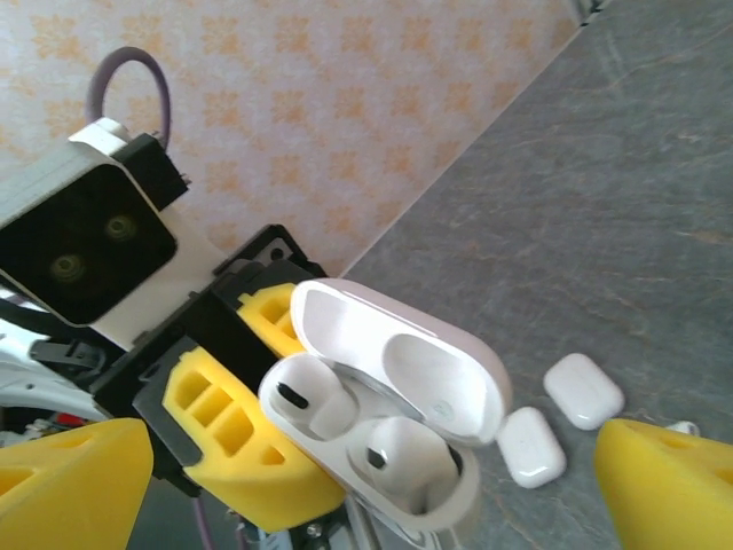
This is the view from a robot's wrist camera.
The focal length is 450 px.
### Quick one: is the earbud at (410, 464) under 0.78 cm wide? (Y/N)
N

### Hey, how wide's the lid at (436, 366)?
Somewhere near 1.8 cm.

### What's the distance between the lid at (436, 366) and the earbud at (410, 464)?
Close to 2.0 cm.

